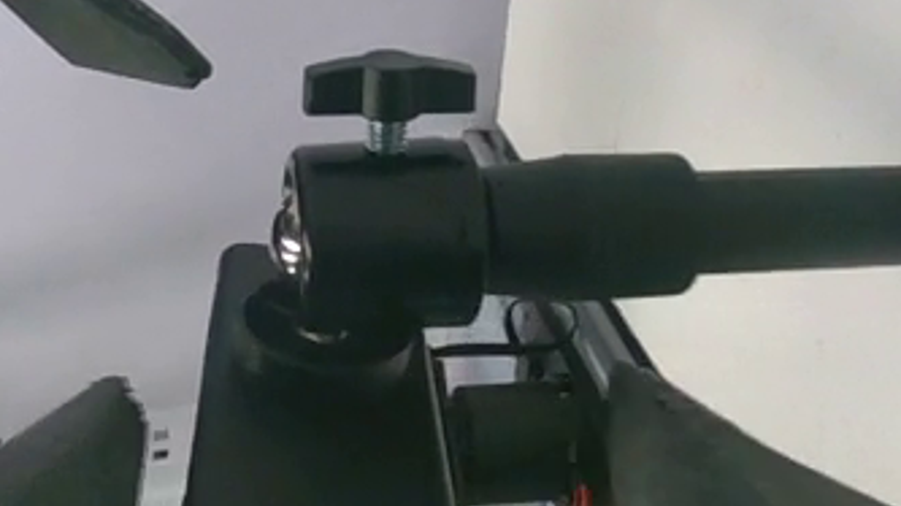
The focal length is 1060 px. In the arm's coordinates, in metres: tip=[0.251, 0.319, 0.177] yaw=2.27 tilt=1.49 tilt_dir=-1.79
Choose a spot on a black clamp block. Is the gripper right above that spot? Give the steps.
Black clamp block: at (315, 469)
Spot straight below the gripper: right of the picture
Gap right in the picture: about 0.006 m, ignoring height (the point only appears left of the landing spot because of the viewpoint)
Gap up in the picture: about -0.009 m
Picture right, in the arm's axes = (cos(yaw), sin(yaw)) = (cos(2.27), sin(2.27)) = (-0.644, 0.765)
Picture up, in the arm's axes = (-sin(yaw), cos(yaw)) = (-0.765, -0.644)
Move = gap right * picture right + gap up * picture up = 0.006 * (-0.644, 0.765) + (-0.009) * (-0.765, -0.644) = (0.003, 0.010) m
Goal = tip + move = (0.251, 0.319) + (0.003, 0.010) = (0.254, 0.329) m
Distance to move = sqrt(0.003^2 + 0.010^2) = 0.010 m
Lined up (within 0.02 m)? 0.010 < 0.02, so yes
